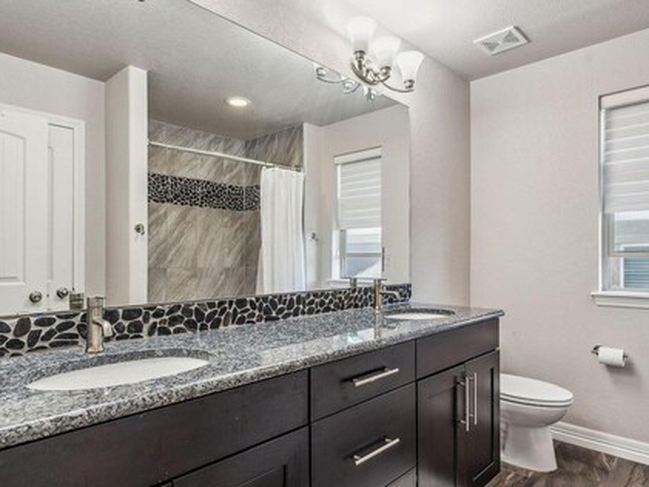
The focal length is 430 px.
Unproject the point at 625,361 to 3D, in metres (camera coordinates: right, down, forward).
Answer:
(1.64, 0.65, 2.26)

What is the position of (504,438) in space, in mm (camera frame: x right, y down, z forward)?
(1009, 1090, 2292)

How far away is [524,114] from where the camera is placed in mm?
2760

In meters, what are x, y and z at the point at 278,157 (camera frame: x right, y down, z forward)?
(-0.19, -0.34, 1.84)

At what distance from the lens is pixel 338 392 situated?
1.14 meters

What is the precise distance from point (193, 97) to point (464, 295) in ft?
6.88

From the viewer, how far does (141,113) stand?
1419 mm

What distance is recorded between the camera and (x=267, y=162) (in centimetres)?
179

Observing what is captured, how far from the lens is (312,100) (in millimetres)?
2006

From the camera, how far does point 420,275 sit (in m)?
2.49

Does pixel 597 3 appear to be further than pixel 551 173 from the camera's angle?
No

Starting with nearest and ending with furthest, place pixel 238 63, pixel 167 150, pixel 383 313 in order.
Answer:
pixel 167 150
pixel 238 63
pixel 383 313

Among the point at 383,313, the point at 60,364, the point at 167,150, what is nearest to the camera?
the point at 60,364

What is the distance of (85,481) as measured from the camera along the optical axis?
0.70m

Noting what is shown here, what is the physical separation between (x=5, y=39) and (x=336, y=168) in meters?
1.27

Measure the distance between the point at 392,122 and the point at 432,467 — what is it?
1680mm

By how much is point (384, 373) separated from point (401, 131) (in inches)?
59.1

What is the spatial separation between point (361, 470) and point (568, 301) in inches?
75.1

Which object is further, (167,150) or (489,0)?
(489,0)

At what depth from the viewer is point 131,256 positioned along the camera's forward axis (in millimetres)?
1368

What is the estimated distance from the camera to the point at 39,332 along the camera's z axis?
1.17 metres

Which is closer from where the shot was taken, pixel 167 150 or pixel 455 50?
pixel 167 150

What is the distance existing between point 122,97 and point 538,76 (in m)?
2.42
